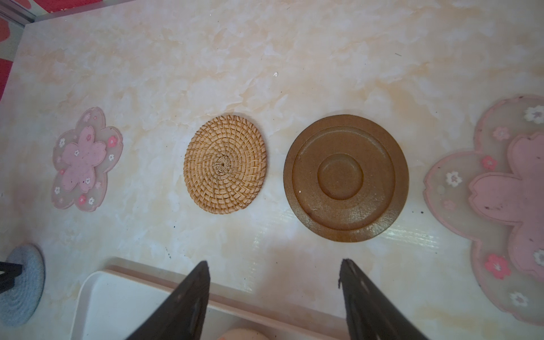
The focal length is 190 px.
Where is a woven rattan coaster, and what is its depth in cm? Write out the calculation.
Pixel: (225, 156)
Endpoints: (224, 116), (224, 213)
Span in the image = 213 - 116 = 97 px
True span ≈ 10.5 cm
Distance from the camera = focal length · true span / span in the image = 190 · 10.5 / 97 = 20.6 cm
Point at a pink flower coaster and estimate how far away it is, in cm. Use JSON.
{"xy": [87, 149], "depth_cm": 29.7}
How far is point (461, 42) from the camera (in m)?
0.175
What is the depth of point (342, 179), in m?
0.179
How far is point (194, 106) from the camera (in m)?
0.252
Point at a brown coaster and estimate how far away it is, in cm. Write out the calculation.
Pixel: (346, 168)
Endpoints: (318, 234), (374, 122)
Span in the image = √((374 - 318)² + (234 - 122)²) = 125 px
True span ≈ 10.8 cm
Distance from the camera = focal length · true span / span in the image = 190 · 10.8 / 125 = 16.4 cm
